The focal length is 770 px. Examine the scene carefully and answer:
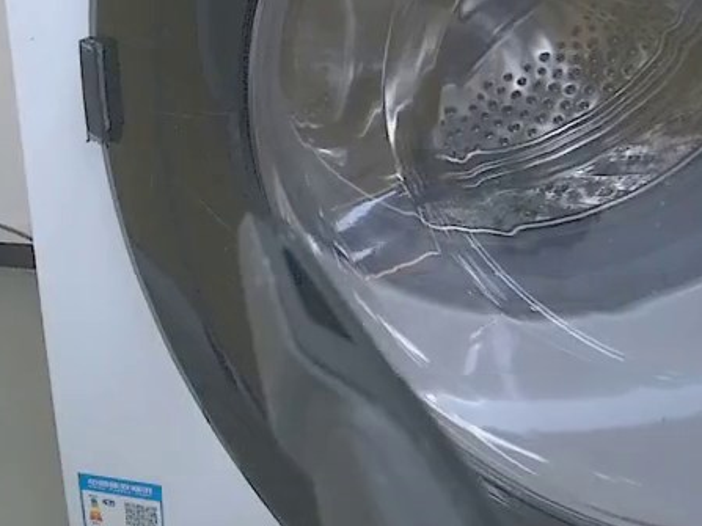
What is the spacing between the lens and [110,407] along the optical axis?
1.858ft

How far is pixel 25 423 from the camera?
2.792 ft

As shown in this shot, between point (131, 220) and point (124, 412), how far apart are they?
7.30 inches

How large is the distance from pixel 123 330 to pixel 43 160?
0.138m

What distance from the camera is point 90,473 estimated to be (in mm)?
602

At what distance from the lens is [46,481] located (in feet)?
2.559

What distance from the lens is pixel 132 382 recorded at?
1.814ft

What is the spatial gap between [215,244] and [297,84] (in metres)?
0.109

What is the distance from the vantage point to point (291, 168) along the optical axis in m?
0.492

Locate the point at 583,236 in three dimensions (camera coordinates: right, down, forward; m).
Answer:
(0.136, -0.018, 0.533)

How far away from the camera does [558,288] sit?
0.531 meters

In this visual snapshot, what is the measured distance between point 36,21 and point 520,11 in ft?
0.921

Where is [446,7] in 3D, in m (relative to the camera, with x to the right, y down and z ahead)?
(0.054, -0.149, 0.472)

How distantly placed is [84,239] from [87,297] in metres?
0.047

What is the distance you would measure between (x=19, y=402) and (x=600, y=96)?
710 millimetres

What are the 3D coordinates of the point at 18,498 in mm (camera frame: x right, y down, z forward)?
(-337, 250, 758)

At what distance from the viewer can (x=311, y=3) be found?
44.3 cm

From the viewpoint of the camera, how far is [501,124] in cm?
50.9
